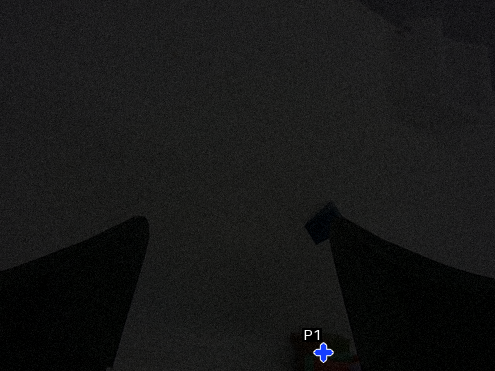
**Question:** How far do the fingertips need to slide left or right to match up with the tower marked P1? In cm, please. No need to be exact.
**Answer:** right 8

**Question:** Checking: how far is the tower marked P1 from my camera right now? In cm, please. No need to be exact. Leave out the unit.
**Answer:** 31

